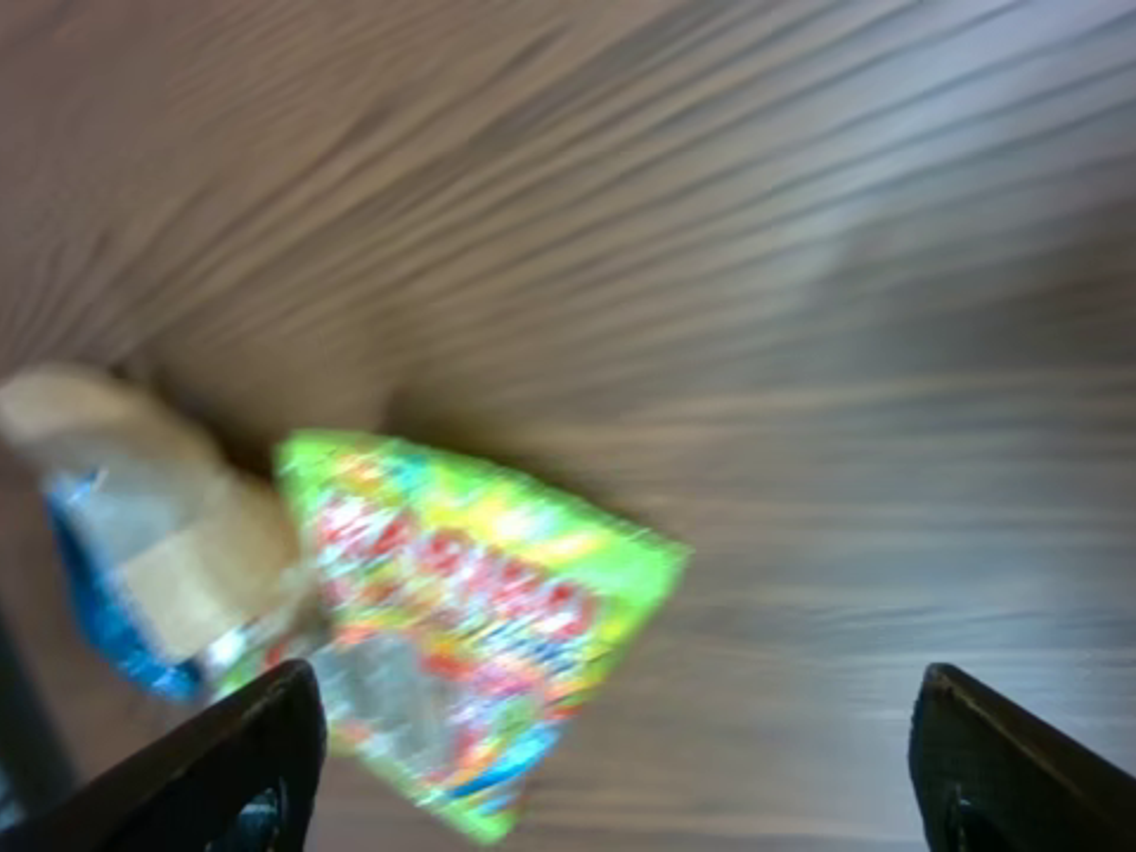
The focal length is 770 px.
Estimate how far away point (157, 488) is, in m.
0.303
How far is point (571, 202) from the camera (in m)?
0.243
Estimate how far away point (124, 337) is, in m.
0.382
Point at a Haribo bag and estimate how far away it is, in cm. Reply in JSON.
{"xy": [495, 588], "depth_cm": 28.2}
